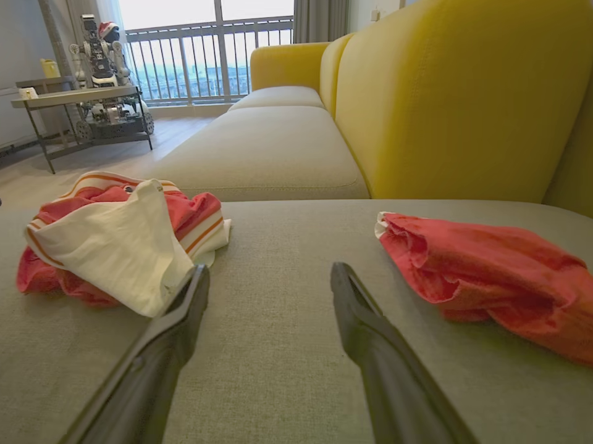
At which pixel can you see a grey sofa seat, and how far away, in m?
[270, 370], 0.205 m

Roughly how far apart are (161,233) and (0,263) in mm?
263

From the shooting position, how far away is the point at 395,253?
0.288m

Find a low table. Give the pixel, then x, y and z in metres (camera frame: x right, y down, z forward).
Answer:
(73, 95), at (-1.374, -0.790, 1.786)

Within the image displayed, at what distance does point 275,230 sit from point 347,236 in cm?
8.6

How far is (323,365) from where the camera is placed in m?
0.210

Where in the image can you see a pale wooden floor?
(134, 151)

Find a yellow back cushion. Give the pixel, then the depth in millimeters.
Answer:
[456,99], 542 millimeters

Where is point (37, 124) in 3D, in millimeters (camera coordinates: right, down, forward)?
(-2112, -809, 2316)

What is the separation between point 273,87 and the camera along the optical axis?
251.3 centimetres

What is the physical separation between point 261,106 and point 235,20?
101.55 inches

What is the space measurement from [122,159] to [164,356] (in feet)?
8.008

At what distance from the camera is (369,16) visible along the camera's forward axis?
233.1 cm

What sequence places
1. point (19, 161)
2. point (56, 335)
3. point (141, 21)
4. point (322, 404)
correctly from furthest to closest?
point (141, 21), point (19, 161), point (56, 335), point (322, 404)

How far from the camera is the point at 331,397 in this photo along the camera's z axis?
0.191 meters

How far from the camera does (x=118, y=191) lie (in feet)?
0.874

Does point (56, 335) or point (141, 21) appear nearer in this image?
point (56, 335)

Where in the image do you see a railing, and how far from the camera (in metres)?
[209, 61], 3.716 metres

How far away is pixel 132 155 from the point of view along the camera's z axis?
220.9 centimetres

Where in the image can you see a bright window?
(165, 13)

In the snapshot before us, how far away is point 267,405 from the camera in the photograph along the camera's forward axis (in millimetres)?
185

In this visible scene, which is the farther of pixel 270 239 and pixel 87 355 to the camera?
pixel 270 239

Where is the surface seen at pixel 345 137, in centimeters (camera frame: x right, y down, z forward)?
(16.7, -29.2, 110.4)
